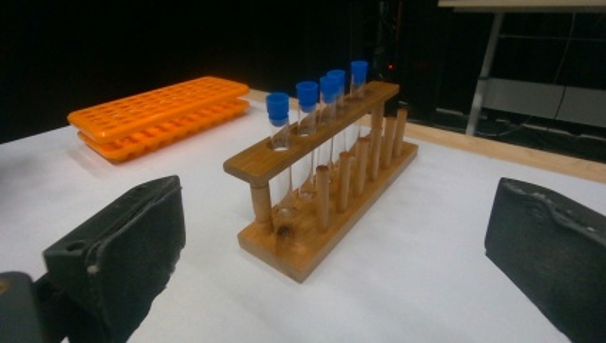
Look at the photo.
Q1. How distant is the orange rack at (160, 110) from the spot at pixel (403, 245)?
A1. About 36.8 cm, straight-line.

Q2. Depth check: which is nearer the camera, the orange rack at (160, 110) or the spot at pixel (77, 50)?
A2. The orange rack at (160, 110) is the nearer one.

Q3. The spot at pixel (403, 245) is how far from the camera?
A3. 25.9 cm, roughly.

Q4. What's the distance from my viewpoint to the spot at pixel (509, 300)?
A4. It's 21.0 cm away.

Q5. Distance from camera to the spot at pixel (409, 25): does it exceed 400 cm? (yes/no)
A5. No.

